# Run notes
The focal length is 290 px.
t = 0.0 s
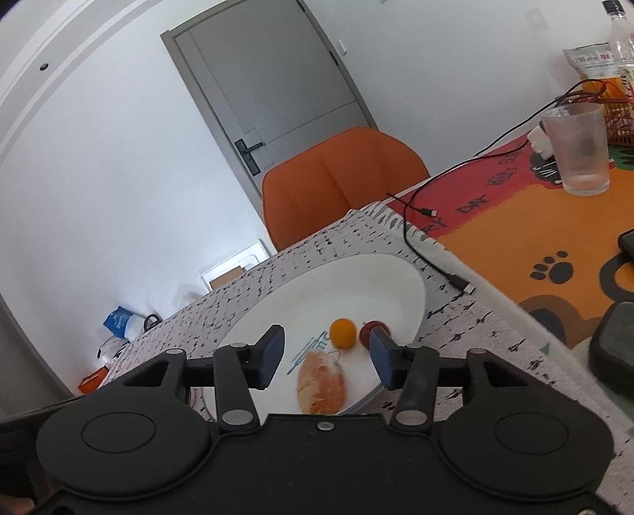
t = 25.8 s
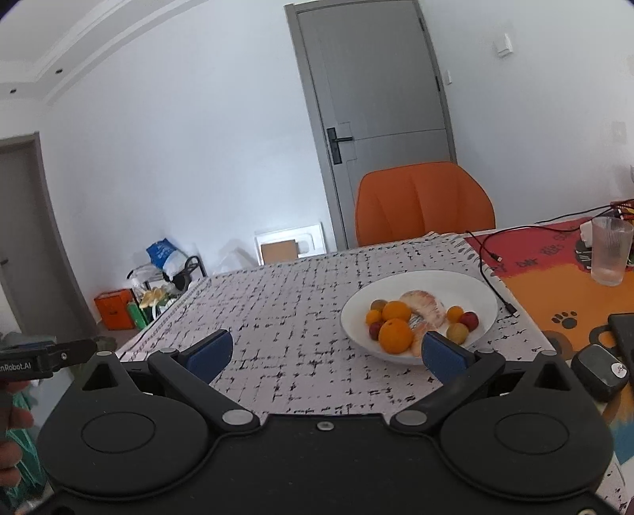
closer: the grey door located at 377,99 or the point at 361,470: the point at 361,470
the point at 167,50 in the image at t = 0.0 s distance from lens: 50.4 inches
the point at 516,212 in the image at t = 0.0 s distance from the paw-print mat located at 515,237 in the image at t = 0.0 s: 2.3 inches
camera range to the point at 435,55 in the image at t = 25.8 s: 57.6 inches
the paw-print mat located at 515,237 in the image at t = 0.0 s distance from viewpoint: 10.2 inches
